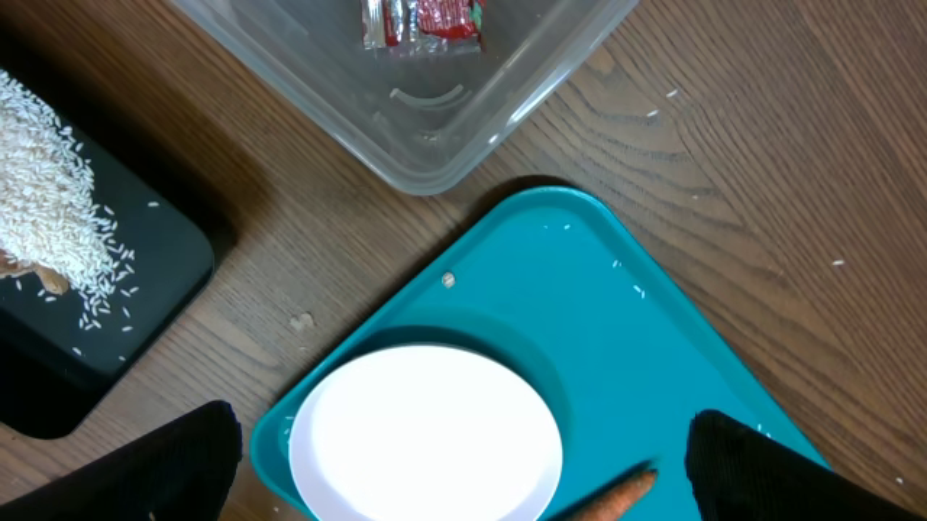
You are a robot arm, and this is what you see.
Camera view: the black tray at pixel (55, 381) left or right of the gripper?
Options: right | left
left
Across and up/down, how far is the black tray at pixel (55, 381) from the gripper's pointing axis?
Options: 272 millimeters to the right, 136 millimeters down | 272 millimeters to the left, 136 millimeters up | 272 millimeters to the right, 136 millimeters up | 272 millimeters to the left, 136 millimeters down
272 millimeters to the left, 136 millimeters down
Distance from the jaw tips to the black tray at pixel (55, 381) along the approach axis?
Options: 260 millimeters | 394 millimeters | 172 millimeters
172 millimeters
